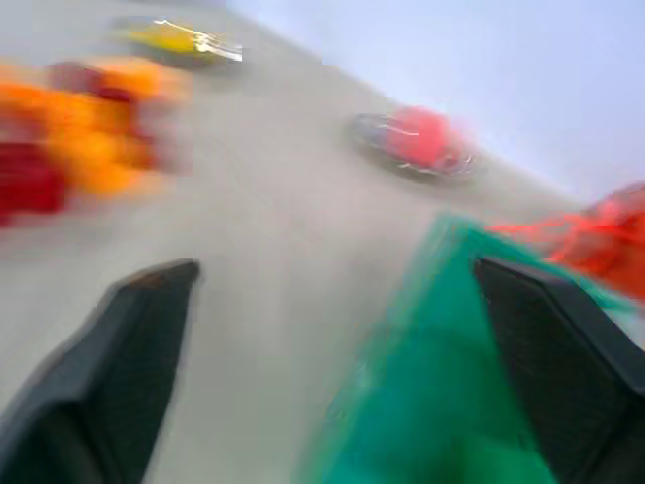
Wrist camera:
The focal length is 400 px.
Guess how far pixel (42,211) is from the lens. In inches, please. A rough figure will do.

Depth: 10 in.

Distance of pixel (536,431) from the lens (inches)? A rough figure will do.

It's about 3 in away.

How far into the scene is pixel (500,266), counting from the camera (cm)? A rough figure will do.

Looks like 9 cm.

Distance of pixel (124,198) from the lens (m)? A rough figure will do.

Close to 0.29 m.

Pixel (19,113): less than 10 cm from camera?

no

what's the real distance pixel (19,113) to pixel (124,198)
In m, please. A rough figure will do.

roughly 0.10 m

